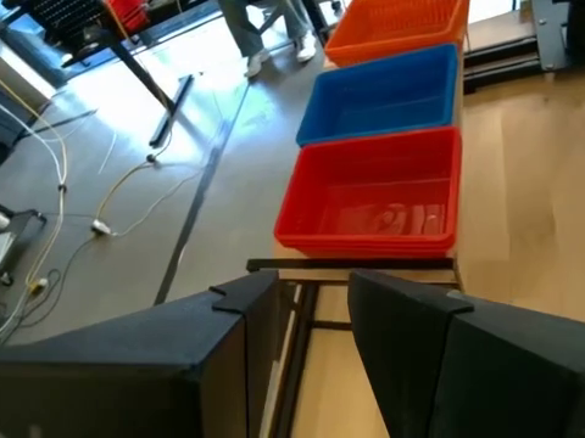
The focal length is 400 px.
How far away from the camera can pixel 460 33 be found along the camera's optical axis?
0.46 m

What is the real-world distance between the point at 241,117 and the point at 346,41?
212.9cm

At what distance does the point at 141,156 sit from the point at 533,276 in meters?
2.85

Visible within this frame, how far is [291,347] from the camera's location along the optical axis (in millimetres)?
517

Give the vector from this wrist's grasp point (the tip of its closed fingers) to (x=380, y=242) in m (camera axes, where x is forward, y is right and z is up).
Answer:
(0.213, 0.065, 0.001)

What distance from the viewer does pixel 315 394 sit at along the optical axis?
1.586 ft

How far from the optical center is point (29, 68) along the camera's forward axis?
4.41 meters

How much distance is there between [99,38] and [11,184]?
7.766 ft

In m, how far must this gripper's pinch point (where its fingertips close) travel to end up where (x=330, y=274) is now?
0.29

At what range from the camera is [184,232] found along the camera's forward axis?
7.006 feet

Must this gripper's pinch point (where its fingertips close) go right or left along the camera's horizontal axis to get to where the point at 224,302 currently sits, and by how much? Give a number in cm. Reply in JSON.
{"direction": "left", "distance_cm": 1.8}

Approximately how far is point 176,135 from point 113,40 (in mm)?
795

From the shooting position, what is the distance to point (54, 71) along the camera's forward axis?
4.59 meters

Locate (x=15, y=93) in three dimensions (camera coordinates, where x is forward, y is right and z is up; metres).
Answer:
(4.222, -3.075, 1.398)

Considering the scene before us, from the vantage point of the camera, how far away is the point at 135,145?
305.0 cm

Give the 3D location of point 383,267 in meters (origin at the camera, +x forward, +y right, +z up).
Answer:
(0.360, 0.082, -0.044)

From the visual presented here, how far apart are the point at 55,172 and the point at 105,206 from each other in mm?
1140

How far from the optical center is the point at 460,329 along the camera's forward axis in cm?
6.1

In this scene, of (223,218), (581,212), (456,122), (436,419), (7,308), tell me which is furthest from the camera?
(7,308)

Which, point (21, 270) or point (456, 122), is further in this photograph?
point (21, 270)

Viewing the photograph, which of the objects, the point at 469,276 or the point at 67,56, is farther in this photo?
the point at 67,56

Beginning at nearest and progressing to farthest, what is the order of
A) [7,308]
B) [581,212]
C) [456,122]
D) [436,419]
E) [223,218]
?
[436,419]
[456,122]
[581,212]
[223,218]
[7,308]

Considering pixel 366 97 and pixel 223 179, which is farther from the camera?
pixel 223 179

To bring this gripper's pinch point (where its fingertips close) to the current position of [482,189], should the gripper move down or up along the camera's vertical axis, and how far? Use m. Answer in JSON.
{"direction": "up", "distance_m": 0.061}

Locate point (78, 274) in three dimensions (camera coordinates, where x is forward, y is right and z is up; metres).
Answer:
(2.364, -1.319, -0.342)

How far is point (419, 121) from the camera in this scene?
1.458 feet
